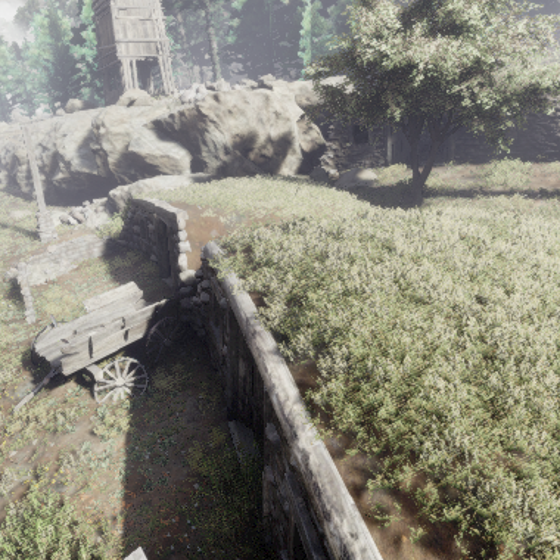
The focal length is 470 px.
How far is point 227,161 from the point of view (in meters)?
20.6

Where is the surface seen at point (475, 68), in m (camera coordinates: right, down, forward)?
(5.29, -5.88, 13.09)

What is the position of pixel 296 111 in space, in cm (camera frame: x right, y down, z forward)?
(78, -846, 2283)

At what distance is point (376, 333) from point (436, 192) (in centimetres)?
1247

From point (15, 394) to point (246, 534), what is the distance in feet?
20.0

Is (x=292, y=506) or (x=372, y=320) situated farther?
(x=372, y=320)

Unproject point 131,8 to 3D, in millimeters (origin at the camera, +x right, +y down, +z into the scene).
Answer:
(-8884, -16390, 25701)

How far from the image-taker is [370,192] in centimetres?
1872

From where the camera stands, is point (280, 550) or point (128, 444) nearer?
point (280, 550)

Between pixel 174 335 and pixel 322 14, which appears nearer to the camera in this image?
pixel 174 335

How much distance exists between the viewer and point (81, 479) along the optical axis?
26.8ft

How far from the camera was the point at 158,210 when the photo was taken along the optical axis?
44.4 ft

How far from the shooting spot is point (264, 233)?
9.39m

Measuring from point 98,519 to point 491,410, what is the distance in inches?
238

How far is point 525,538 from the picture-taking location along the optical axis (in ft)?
12.5

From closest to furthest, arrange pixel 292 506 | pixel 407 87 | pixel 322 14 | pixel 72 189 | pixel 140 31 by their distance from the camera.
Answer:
pixel 292 506, pixel 407 87, pixel 72 189, pixel 140 31, pixel 322 14

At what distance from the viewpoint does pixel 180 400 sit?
997 centimetres

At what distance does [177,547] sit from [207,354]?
4.56m

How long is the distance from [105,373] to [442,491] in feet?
27.8

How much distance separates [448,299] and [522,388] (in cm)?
170

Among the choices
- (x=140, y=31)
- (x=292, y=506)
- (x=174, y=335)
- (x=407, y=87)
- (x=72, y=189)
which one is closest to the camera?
(x=292, y=506)

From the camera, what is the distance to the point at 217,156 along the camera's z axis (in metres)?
20.5

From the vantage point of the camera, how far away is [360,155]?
21.7 meters
